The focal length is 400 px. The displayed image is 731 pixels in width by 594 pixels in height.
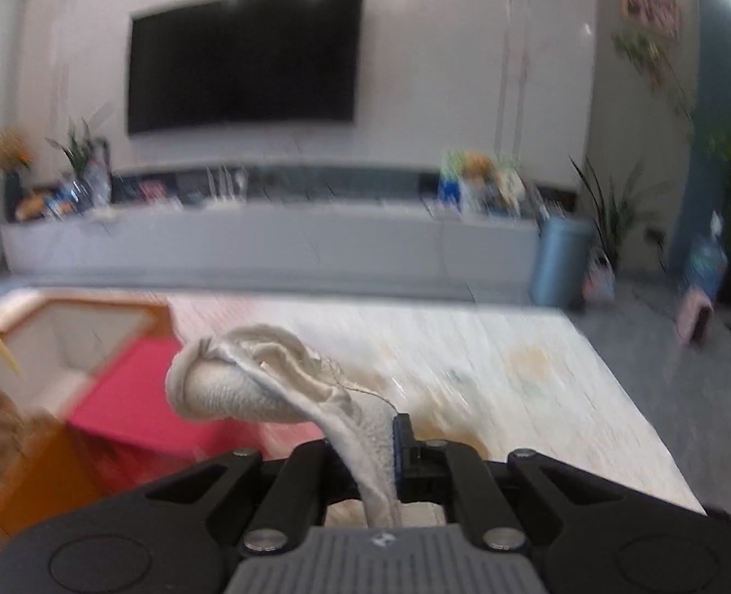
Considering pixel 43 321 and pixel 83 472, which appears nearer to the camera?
pixel 83 472

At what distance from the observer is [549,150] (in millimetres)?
1799

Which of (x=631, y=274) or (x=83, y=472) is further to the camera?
(x=631, y=274)

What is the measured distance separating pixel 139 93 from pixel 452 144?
1574 mm

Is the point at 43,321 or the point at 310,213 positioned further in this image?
the point at 310,213

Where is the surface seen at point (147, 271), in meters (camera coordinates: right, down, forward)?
(-1.091, -0.142, 1.836)

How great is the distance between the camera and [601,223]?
1783mm

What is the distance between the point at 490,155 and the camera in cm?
183.0

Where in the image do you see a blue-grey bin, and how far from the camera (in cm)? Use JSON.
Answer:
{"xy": [560, 264], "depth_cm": 158.1}

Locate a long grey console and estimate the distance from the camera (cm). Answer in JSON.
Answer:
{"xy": [263, 242], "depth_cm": 179.4}

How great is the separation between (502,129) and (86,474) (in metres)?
2.000

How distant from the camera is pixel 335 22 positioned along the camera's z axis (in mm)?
1500

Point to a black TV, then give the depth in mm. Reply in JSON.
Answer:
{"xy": [245, 56], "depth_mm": 1569}

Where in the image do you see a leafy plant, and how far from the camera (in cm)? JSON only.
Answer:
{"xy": [612, 207], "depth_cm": 175.6}

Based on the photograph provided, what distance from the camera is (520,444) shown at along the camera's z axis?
380mm

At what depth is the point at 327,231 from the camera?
1.768m

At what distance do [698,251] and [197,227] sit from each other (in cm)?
274.6

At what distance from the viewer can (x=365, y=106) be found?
69.17 inches

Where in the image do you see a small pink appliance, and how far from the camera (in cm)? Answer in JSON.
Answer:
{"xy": [694, 318], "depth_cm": 134.0}

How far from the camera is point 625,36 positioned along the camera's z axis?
149.3 centimetres

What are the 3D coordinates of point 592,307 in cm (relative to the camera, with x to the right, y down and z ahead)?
(106.4, 3.3, 170.8)

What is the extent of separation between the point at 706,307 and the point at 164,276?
2474 mm
